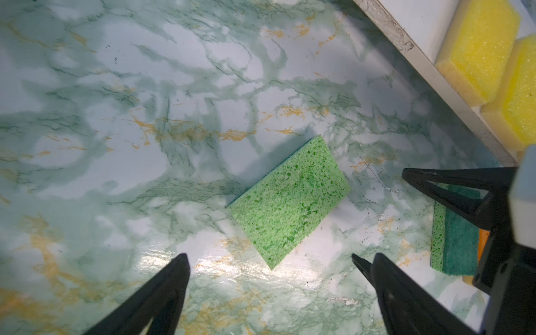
With the camera looking straight north, which compass direction, east or west, leads from the green sponge @ 281,208 toward the yellow sponge @ 473,55?

east

Would pushing the yellow sponge @ 473,55 toward the green sponge @ 281,208 send it rightward in this image?

no

